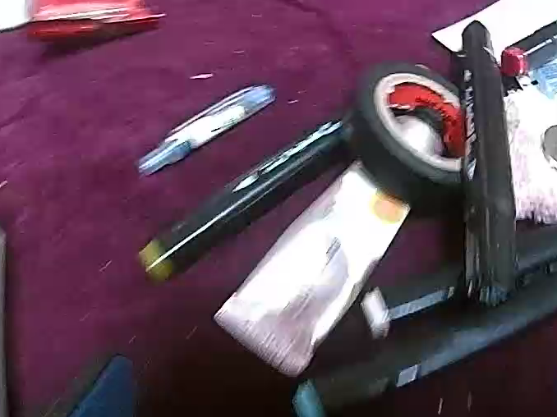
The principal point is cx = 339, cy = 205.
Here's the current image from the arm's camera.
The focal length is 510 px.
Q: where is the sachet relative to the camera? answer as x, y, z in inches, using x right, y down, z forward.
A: (-0.3, 0.7, 6.8)
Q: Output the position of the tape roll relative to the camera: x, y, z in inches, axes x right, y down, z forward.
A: (0.9, -1.2, 7.2)
